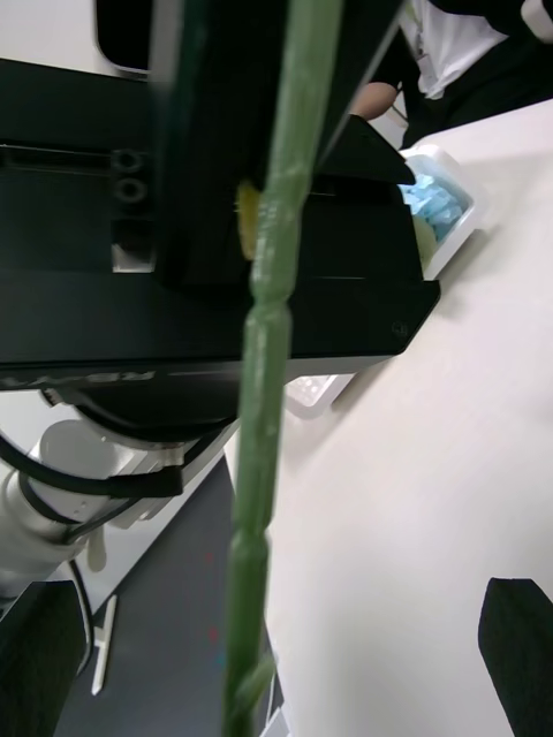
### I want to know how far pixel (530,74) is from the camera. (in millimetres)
I'd estimate 1099 mm.

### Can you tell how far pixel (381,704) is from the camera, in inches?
Around 13.1 in.

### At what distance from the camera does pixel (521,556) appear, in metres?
0.311 m from the camera.

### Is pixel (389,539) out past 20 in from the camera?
no

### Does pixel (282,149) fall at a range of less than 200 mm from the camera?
yes

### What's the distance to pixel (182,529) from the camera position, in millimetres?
I'd estimate 2629 mm.

